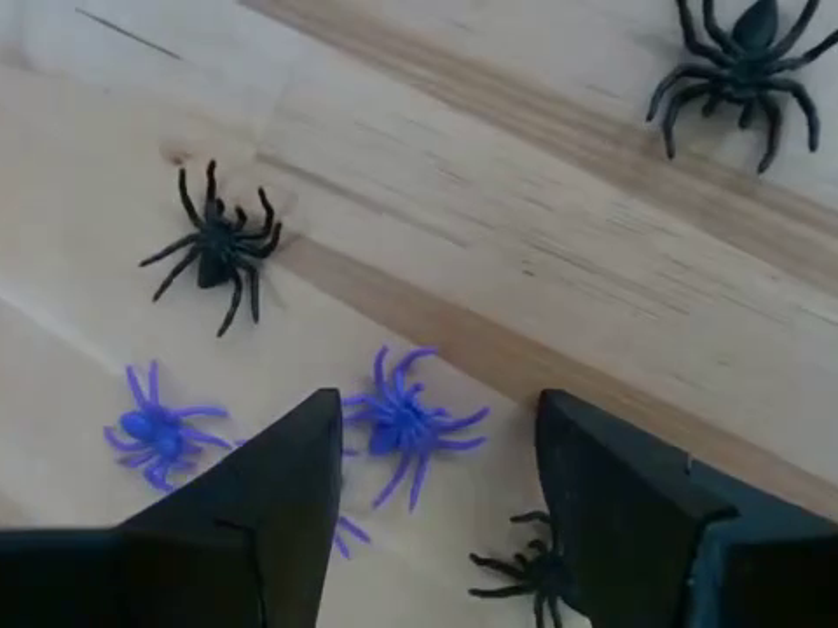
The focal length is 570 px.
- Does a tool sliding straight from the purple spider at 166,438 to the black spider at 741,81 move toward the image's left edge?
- No
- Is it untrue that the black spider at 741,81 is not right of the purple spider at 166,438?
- Yes
